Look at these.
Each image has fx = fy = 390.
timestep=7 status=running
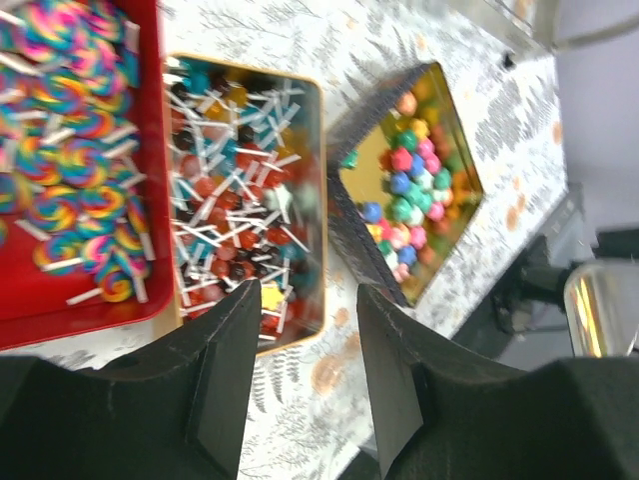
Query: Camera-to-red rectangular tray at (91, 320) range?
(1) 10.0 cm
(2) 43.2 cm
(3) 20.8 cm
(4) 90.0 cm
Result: 3
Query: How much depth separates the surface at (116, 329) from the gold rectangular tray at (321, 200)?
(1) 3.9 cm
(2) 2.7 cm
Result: 1
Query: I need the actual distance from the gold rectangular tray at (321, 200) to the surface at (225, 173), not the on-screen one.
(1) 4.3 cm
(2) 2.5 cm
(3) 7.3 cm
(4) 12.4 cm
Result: 3
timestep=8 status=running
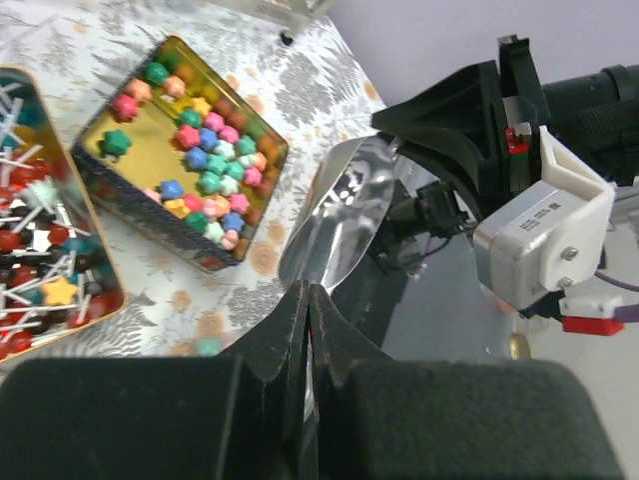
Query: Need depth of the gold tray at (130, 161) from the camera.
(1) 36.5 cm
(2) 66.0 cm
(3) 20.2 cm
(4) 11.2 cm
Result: 1
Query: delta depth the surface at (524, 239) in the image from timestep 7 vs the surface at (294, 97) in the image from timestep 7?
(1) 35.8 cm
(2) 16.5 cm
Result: 1
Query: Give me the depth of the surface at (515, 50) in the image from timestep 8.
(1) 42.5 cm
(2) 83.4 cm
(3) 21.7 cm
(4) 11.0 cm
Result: 3
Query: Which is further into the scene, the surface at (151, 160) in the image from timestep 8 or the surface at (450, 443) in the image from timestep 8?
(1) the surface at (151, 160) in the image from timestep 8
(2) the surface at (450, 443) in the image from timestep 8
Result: 1
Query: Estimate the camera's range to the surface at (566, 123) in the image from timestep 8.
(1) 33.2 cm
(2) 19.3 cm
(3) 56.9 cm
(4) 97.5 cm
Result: 2
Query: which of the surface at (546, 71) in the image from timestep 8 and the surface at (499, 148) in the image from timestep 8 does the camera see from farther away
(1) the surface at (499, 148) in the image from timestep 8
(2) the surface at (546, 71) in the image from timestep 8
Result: 2
